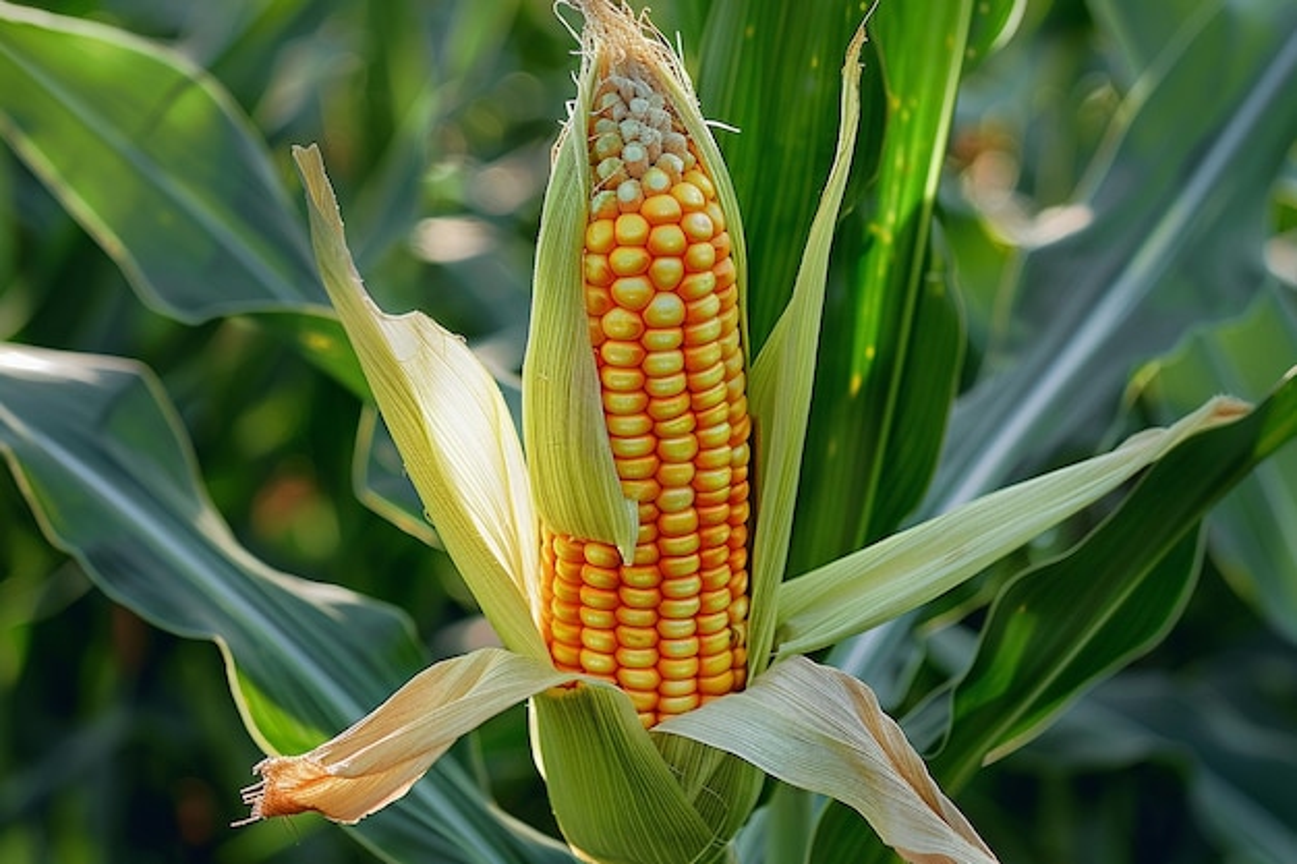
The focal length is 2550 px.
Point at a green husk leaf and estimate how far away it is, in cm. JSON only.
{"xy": [792, 380], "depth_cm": 71.3}
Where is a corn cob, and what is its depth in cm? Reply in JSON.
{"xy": [659, 419], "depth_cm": 68.8}
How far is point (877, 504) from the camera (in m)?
0.882
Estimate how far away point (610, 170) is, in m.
0.676
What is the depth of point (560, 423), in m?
0.688
